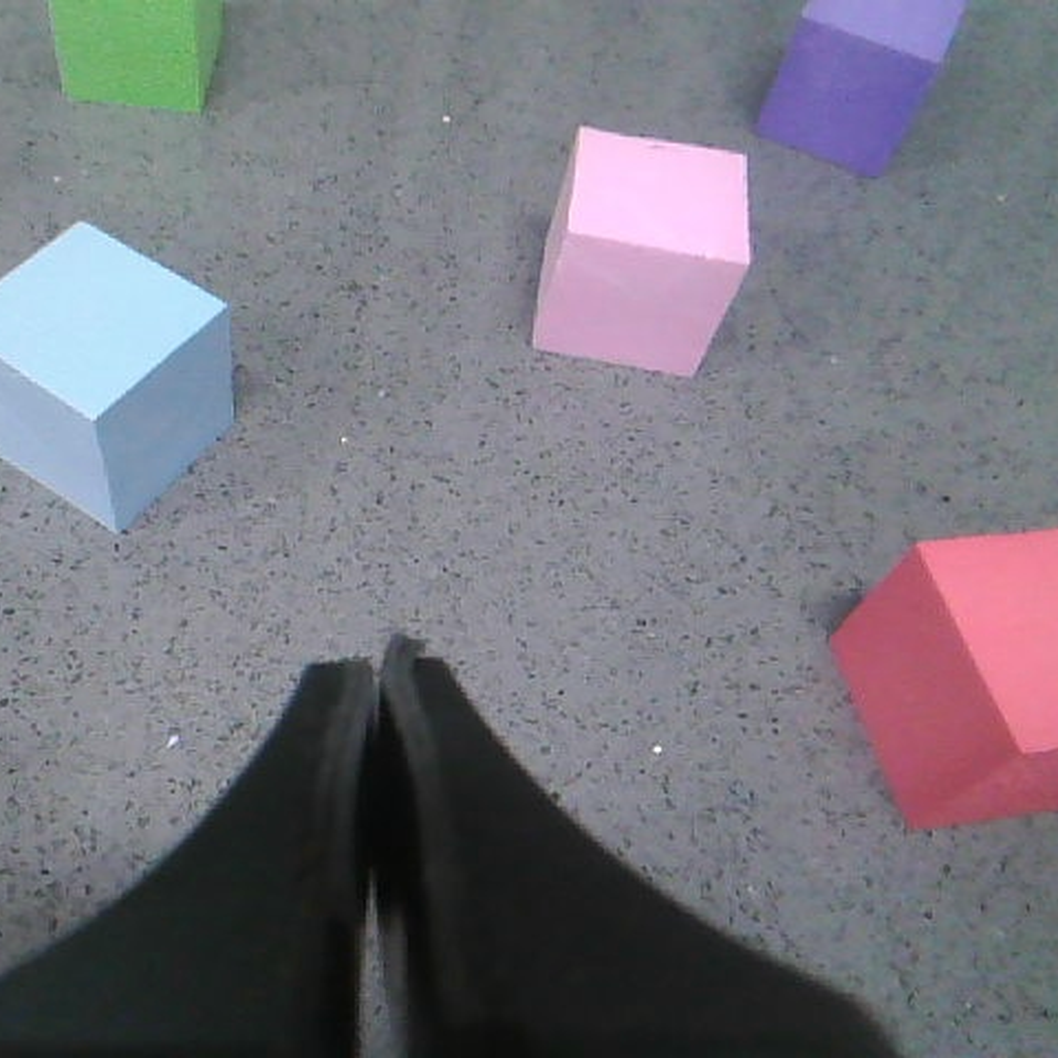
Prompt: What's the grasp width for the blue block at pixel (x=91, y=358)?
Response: 0.083 meters

